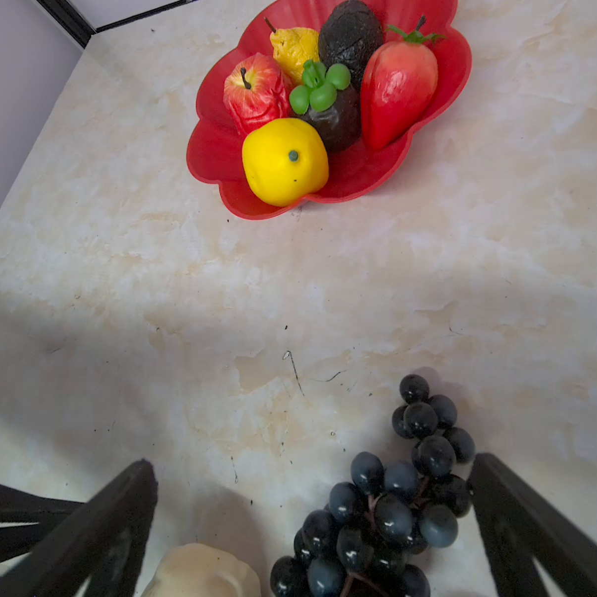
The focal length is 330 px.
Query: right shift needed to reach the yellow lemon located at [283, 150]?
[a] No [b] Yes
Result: a
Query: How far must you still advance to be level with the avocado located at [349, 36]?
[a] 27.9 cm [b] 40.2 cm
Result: a
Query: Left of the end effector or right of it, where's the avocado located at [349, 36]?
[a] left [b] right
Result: b
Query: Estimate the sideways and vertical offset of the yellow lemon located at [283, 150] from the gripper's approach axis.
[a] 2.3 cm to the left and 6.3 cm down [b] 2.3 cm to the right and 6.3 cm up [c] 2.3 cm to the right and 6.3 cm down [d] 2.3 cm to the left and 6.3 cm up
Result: d
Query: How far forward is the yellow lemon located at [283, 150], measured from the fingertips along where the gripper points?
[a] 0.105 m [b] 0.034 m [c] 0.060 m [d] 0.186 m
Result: d
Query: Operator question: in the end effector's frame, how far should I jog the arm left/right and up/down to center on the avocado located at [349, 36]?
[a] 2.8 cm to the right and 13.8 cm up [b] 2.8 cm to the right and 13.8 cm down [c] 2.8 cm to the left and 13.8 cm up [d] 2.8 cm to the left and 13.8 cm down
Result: a
